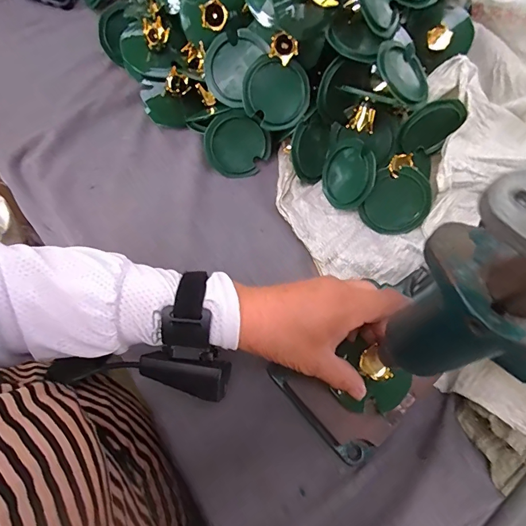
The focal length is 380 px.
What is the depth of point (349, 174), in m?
0.426
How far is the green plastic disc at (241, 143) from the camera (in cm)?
44.4
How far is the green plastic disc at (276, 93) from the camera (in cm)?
41.4
